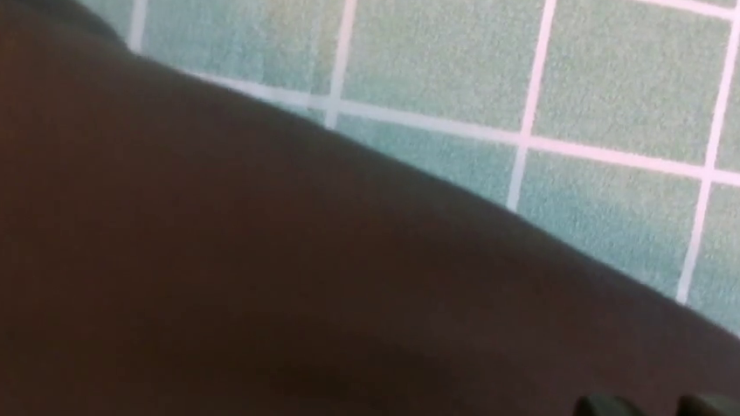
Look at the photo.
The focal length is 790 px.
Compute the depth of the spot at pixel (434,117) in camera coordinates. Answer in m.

0.197 m

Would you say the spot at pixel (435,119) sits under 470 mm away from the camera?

yes

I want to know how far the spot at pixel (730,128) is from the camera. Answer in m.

0.204 m

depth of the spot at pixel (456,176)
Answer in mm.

199 mm

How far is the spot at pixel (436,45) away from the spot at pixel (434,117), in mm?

17 mm

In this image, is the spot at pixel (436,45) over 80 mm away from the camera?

yes

